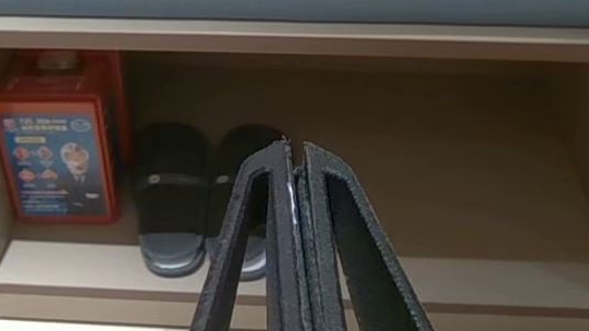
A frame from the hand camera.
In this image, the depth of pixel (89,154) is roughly 84.2 cm.
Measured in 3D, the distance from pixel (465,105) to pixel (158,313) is 59.7 cm.
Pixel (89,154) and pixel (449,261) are 46.7 cm apart.
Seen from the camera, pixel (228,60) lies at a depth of 120.8 cm.
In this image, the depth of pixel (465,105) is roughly 115.6 cm.
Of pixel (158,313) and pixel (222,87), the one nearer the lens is pixel (158,313).
